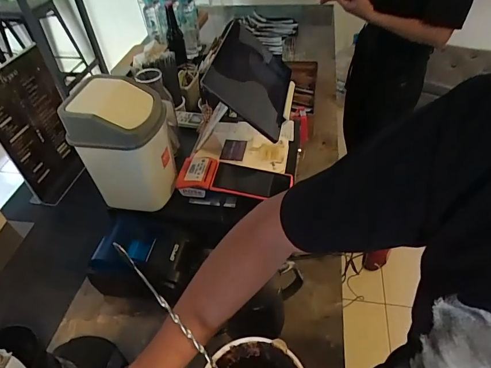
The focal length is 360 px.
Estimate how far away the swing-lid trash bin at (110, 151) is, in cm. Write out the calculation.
Edges: (117, 76), (117, 208)
Actual span ≈ 24.1 cm
Span in the image = 208 - 76 = 132 px
Distance from the camera = focal length × actual span / span in the image = 360 × 24.1 / 132 = 65.7 cm
